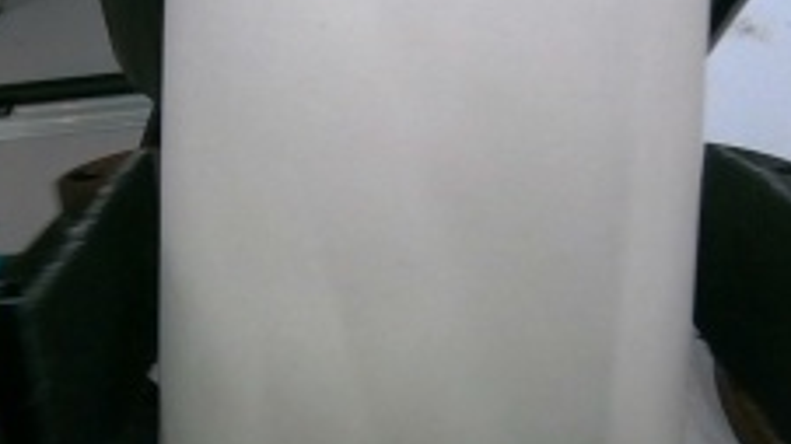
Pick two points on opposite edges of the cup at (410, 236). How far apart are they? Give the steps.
Physical size ~ 5.4 cm
Opposite edges: (164, 233), (696, 240)
Size in the image = sqrt((696 - 164)**2 + (240 - 233)**2) = 532 px
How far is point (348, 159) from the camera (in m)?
0.068
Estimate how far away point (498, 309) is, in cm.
6.9
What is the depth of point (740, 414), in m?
0.208
